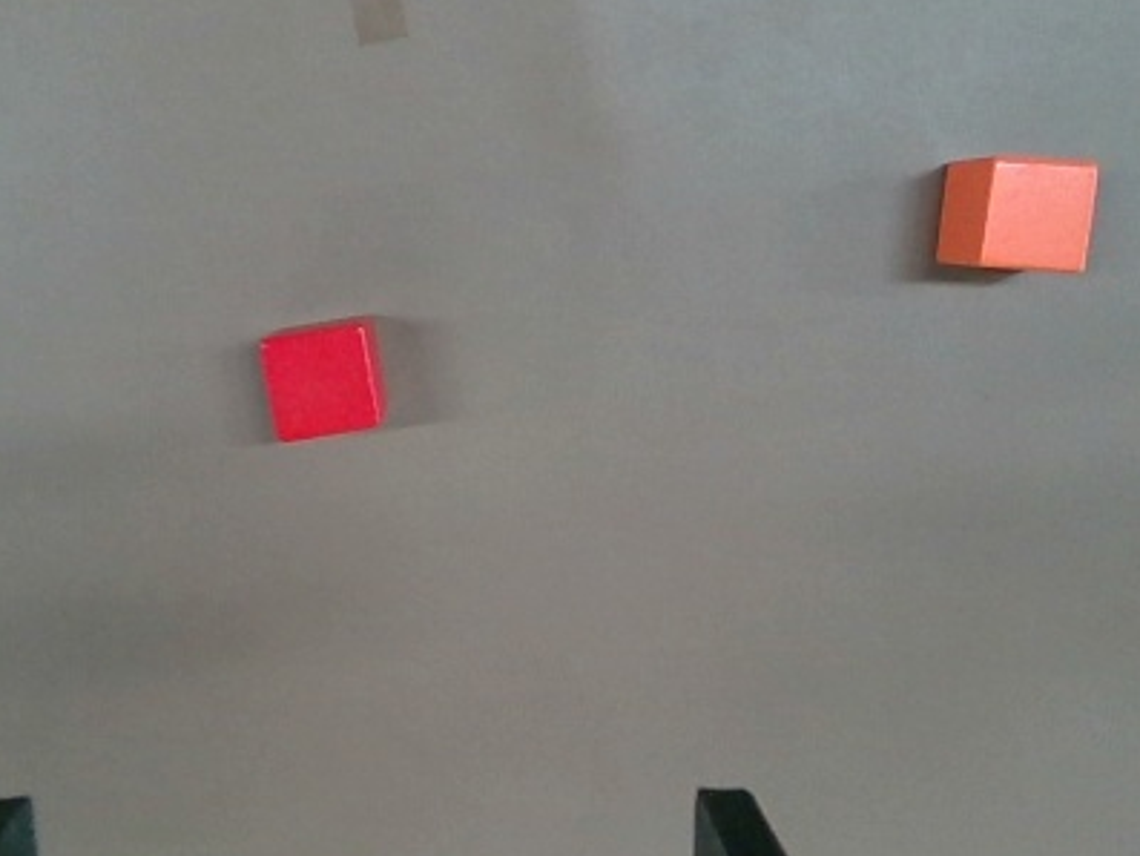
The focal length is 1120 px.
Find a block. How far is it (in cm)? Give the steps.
Position in the image: (1017, 211)
Endpoints: (1013, 267), (1022, 156)
Apparent size = sqrt((1022 - 1013)^2 + (267 - 156)^2) = 111 px
True size: about 5.0 cm
Depth = focal length * true size / apparent size = 1120 * 5.0 / 111 = 50.5 cm
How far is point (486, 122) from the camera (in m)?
0.54
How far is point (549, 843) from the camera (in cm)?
59.7
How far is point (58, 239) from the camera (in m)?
0.55
